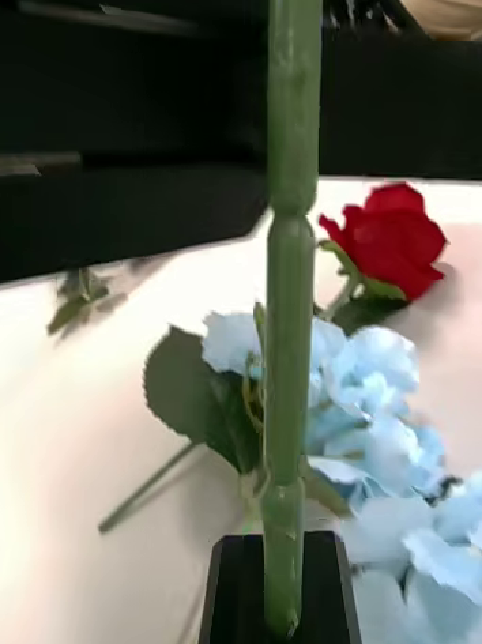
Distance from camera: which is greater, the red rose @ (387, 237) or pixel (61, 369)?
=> Pixel (61, 369).
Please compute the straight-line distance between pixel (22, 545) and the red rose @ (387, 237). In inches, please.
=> 13.7 inches.
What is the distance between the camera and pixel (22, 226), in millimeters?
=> 91 millimeters.
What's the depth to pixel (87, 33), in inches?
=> 3.3 inches.
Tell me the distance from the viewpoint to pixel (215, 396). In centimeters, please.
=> 32.8 centimeters.
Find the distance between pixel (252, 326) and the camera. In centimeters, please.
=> 31.9 centimeters.
